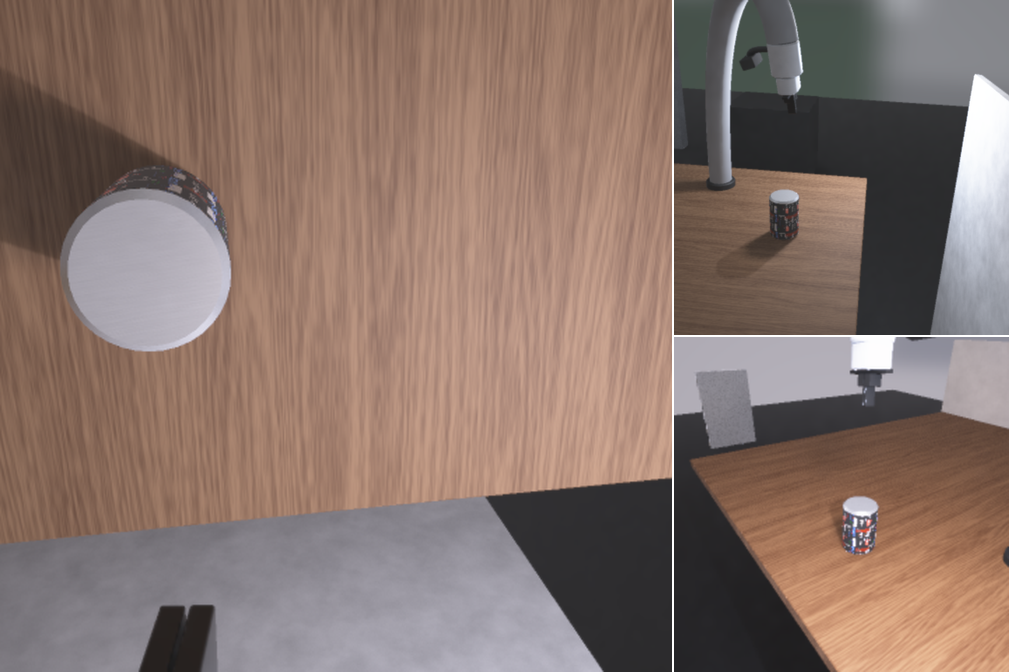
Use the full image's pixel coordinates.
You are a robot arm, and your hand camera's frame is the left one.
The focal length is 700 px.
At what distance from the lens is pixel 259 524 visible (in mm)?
1003

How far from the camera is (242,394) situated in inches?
17.70

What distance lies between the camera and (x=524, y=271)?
45.4 centimetres

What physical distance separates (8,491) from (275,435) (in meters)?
0.17

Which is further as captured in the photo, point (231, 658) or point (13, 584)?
point (13, 584)

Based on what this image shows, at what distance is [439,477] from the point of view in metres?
0.49

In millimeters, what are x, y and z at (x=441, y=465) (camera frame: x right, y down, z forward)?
(74, 90, 492)

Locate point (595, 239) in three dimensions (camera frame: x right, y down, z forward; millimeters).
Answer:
(166, -61, 456)

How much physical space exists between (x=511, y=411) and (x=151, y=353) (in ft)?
0.80

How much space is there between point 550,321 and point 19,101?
0.35 meters

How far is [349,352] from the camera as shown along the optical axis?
1.485 feet

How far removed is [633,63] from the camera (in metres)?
0.42

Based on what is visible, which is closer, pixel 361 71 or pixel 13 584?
pixel 361 71

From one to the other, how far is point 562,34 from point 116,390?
340 mm

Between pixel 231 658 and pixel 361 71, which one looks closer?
pixel 361 71

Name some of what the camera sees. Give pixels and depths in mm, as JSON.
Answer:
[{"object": "can", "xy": [149, 260], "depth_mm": 303}]

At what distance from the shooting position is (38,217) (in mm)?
394

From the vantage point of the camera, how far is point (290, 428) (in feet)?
1.52
